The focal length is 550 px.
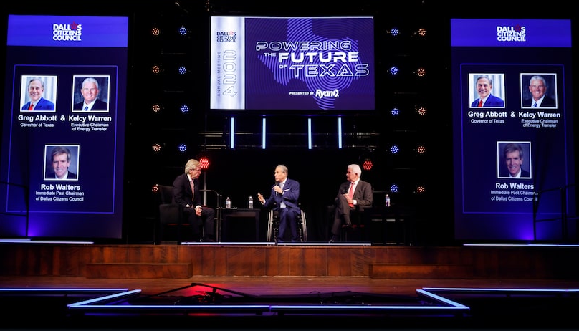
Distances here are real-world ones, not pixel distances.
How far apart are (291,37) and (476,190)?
10.6ft

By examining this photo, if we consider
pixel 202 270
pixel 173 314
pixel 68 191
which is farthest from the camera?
pixel 68 191

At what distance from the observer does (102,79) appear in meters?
7.31

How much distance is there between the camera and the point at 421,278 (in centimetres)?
516

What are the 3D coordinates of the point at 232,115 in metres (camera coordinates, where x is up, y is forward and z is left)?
(0.69, 7.64, 0.79)

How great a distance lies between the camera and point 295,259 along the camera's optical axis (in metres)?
5.45

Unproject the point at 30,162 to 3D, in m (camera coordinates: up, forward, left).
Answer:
(0.03, 7.10, 3.32)

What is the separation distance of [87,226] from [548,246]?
5382mm

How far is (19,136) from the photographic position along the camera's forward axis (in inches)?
281

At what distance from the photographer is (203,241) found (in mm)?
6731

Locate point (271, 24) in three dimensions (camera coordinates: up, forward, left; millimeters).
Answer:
(1942, 7601, 241)

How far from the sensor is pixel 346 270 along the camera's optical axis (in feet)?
17.9

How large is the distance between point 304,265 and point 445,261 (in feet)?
4.55

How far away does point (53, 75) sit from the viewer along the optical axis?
7248 mm

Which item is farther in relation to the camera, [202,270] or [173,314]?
[202,270]

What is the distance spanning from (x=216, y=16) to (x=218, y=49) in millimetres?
453

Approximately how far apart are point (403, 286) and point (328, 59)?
397cm

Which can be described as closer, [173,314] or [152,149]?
[173,314]

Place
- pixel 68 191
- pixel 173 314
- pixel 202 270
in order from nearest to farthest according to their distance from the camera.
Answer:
pixel 173 314 < pixel 202 270 < pixel 68 191

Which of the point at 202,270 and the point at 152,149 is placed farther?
the point at 152,149

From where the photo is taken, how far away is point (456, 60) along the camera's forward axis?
748 cm

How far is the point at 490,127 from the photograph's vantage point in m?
7.35

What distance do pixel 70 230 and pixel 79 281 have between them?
232cm
